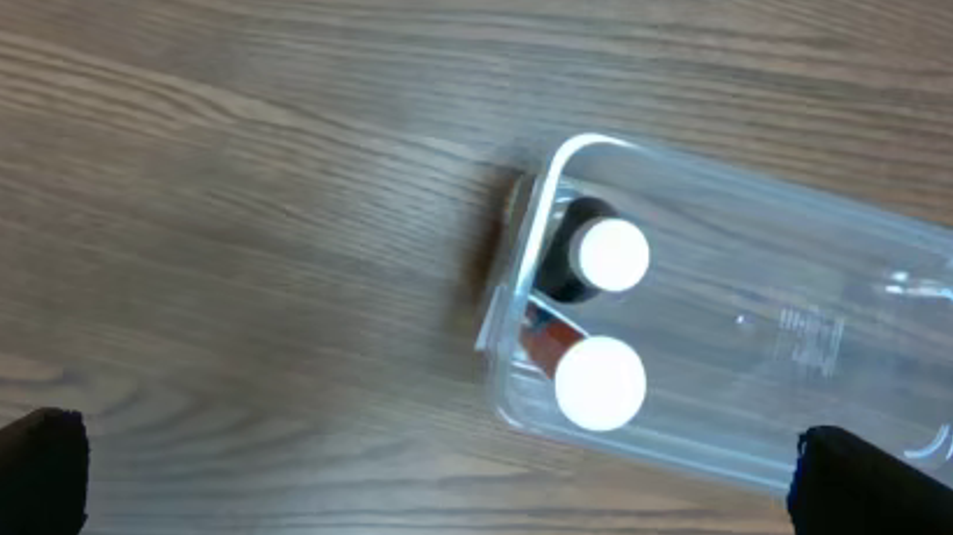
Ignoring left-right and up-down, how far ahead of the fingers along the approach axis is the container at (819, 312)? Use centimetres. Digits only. 29.2
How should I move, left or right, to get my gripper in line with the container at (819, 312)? right
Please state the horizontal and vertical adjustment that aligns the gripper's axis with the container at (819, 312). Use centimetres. right by 22.3 / down by 18.8
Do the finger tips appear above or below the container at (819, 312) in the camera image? below
